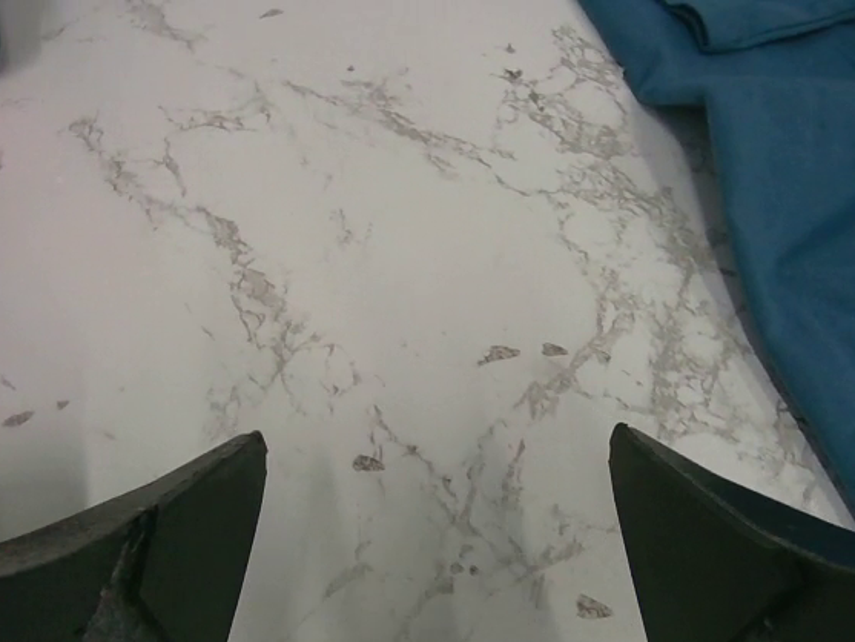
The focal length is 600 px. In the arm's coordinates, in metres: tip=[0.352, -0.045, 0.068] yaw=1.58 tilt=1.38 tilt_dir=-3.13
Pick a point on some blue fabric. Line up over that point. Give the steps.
Blue fabric: at (814, 114)
Where the gripper would land: (442, 509)
Error right in the picture ≈ 0.151 m
Error up in the picture ≈ 0.151 m
Picture right, in the arm's axes = (cos(yaw), sin(yaw)) = (cos(1.58), sin(1.58)) = (-0.009, 1.000)
Picture up, in the arm's axes = (-sin(yaw), cos(yaw)) = (-1.000, -0.009)
Move = error right × picture right + error up × picture up = 0.151 × (-0.009, 1.000) + 0.151 × (-1.000, -0.009) = (-0.152, 0.150) m
Target = tip + move = (0.352, -0.045) + (-0.152, 0.150) = (0.200, 0.105) m
Length of the move = √((-0.152)² + 0.150²) = 0.214 m
Lined up before the move (within 0.02 m)? 0.214 ≥ 0.02, so no
